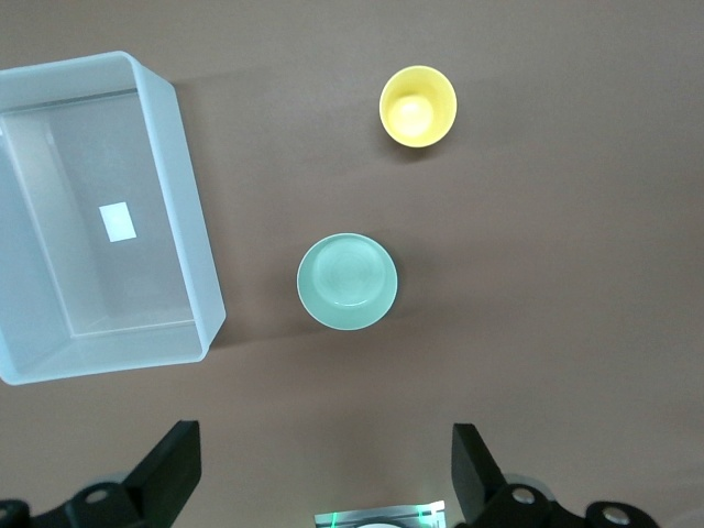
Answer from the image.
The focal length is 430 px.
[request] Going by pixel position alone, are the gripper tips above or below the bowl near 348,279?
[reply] The gripper tips appear below the bowl near 348,279 in the 2D image.
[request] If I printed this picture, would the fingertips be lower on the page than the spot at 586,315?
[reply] Yes.
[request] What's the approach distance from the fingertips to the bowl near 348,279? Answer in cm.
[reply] The fingertips would draw even with the bowl near 348,279 after a forward move of 38.7 cm.
